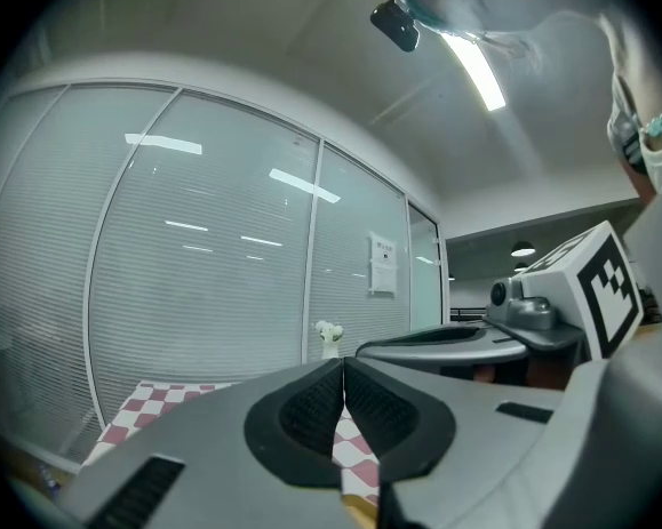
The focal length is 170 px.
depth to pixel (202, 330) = 64cm
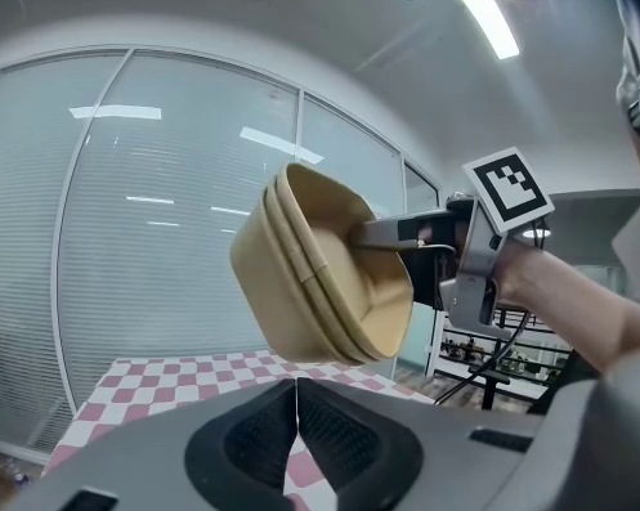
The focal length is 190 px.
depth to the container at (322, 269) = 8cm
